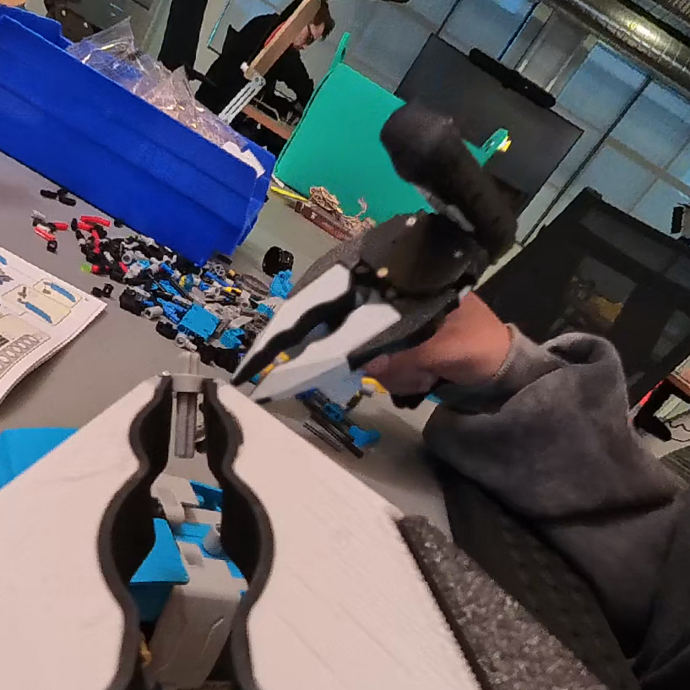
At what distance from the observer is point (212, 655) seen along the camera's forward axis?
18.7cm

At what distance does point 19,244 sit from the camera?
17.47 inches

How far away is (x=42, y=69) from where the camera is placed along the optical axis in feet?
1.879

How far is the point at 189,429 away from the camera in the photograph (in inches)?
5.44

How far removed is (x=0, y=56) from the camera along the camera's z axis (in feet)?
1.871

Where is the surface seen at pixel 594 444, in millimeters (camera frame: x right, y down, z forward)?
(153, 70, 480)

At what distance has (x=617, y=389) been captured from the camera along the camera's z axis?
0.489m

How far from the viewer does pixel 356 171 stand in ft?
5.202

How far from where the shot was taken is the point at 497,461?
493 mm

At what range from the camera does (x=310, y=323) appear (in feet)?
1.468
